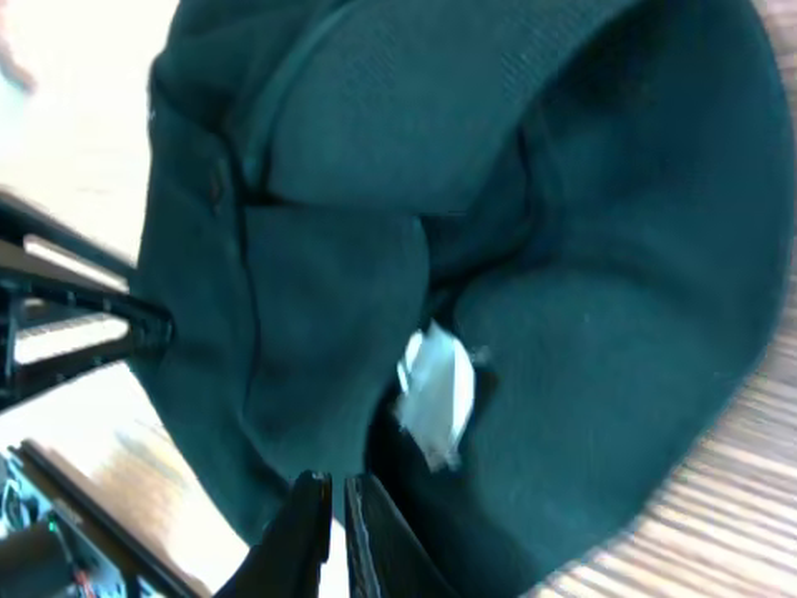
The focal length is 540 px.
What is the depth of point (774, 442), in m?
0.139
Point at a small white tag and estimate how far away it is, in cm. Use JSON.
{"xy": [439, 391], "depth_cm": 18.9}
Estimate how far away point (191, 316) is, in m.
0.249
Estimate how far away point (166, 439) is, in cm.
34.4
